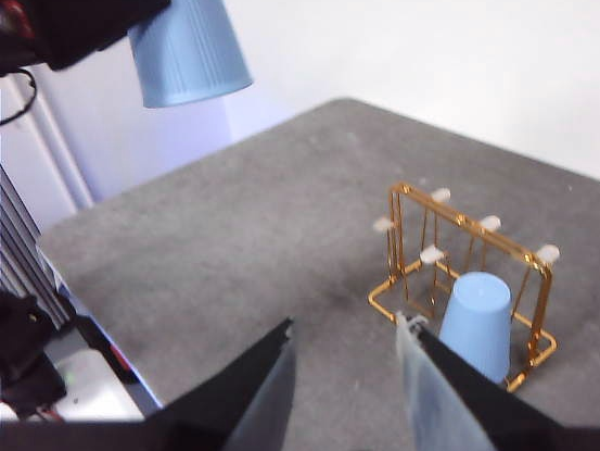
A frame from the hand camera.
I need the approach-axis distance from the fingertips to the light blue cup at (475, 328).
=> Still 31.0 cm.
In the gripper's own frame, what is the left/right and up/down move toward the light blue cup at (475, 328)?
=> The alignment correction needed for the light blue cup at (475, 328) in gripper coordinates is 11.7 cm right and 18.7 cm down.
